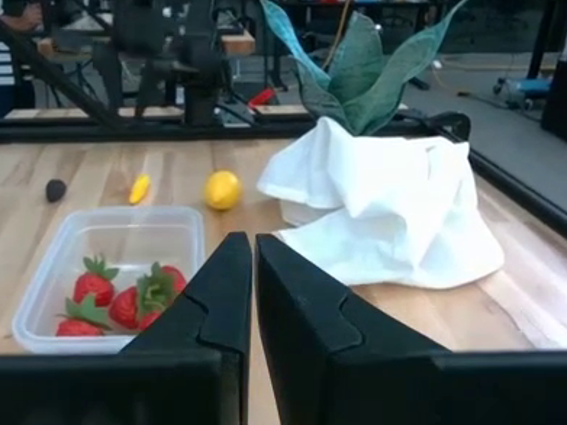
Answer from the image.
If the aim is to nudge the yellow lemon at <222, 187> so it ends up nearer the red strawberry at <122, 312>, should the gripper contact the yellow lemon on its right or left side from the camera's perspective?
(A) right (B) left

A

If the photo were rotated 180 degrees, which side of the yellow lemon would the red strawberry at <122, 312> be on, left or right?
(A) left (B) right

B

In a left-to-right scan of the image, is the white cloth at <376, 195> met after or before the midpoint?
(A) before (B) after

B

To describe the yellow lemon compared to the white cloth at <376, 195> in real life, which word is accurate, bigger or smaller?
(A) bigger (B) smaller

B

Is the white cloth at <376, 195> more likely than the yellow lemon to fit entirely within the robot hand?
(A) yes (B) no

B

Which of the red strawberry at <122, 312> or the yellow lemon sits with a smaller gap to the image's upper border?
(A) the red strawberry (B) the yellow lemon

B

